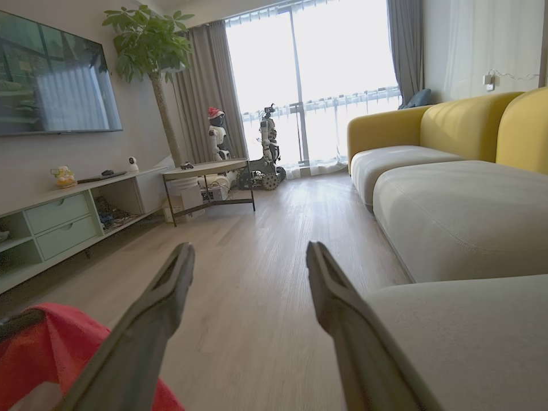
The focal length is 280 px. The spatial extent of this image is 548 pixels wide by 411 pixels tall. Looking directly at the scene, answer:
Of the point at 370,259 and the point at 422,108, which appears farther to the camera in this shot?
the point at 422,108

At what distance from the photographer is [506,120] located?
143.8 cm

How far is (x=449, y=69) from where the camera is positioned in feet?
9.132

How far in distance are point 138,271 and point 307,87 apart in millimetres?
3224

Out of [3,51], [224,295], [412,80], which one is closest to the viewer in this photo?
[224,295]

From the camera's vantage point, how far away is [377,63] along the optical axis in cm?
365.7

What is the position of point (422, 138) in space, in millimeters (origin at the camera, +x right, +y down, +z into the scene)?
(1301, -593, 2626)

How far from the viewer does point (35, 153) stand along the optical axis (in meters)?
1.719

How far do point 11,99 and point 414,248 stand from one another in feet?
7.424

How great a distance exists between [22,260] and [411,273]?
188.1cm

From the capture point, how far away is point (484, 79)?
212.4 cm

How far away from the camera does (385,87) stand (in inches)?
146.08

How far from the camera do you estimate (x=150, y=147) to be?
9.659ft

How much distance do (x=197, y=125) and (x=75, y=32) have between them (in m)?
1.788

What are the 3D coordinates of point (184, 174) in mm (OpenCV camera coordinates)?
(-724, -251, 2246)

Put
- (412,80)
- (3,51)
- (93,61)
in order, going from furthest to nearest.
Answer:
(412,80) > (93,61) > (3,51)

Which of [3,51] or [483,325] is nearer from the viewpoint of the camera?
[483,325]

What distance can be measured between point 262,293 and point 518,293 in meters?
0.893

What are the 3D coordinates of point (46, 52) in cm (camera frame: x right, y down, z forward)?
(-159.4, -108.0, 181.4)

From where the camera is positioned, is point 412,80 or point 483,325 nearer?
point 483,325

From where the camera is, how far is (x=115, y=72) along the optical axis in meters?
2.554

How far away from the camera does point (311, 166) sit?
3.849 metres

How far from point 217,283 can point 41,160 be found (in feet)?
4.996
